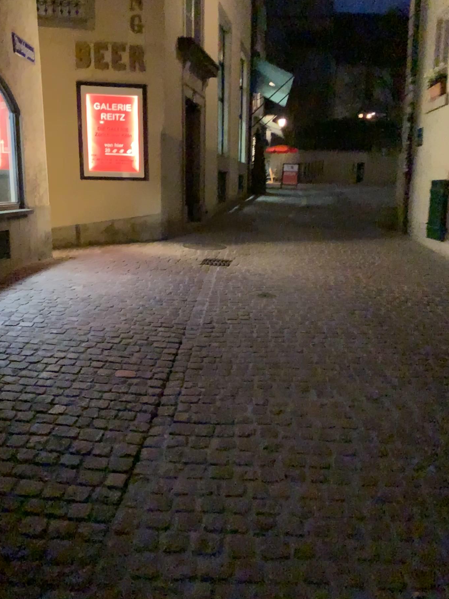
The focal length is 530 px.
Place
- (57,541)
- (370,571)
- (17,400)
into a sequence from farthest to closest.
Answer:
(17,400), (57,541), (370,571)

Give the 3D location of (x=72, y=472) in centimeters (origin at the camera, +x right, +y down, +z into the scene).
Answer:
(-64, 72, 221)

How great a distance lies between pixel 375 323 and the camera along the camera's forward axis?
4256mm

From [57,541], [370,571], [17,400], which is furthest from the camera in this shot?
[17,400]

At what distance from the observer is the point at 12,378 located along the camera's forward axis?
9.96 feet

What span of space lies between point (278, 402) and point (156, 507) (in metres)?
1.05

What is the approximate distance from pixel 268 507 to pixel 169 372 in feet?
4.55

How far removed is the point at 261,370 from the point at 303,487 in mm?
1236

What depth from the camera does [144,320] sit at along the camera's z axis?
4203 mm

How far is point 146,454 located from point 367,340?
208 cm

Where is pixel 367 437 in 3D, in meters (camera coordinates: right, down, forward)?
(0.68, 0.66, 2.52)

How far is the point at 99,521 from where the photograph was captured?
6.37ft

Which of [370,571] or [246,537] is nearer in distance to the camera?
[370,571]

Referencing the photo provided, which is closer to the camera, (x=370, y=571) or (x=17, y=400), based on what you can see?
(x=370, y=571)

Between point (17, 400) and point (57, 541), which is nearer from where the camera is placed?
point (57, 541)

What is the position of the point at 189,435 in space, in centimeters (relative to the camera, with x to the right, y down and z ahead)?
(-17, 66, 256)

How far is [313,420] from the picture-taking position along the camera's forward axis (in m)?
2.70

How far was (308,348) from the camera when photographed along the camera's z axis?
3739 mm

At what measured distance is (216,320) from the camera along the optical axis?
433cm

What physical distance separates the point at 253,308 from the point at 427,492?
2735mm

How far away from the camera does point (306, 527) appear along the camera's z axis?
1.92 meters

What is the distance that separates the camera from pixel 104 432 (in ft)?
8.33

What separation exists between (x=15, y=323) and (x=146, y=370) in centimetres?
130
